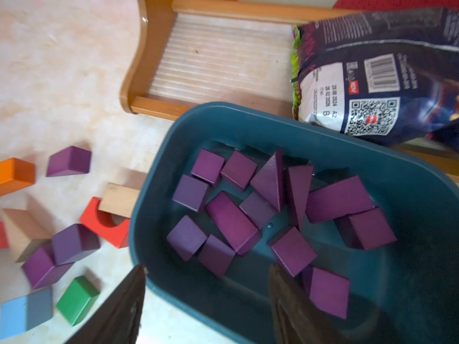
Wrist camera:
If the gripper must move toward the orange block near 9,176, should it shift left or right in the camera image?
left
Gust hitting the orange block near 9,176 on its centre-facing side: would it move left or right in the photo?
left
